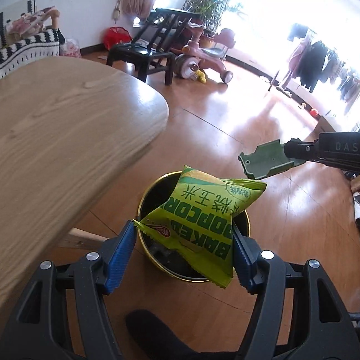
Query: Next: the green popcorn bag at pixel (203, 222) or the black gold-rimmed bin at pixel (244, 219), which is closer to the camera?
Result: the green popcorn bag
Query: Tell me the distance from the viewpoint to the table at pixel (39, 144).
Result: approximately 0.129 m
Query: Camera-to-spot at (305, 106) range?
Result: approximately 2.283 m
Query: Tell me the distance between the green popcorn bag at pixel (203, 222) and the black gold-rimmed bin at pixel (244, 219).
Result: approximately 0.321 m
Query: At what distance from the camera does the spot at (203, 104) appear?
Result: approximately 1.152 m
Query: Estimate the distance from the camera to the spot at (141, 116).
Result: approximately 0.184 m
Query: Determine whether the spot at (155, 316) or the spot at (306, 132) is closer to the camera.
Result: the spot at (155, 316)
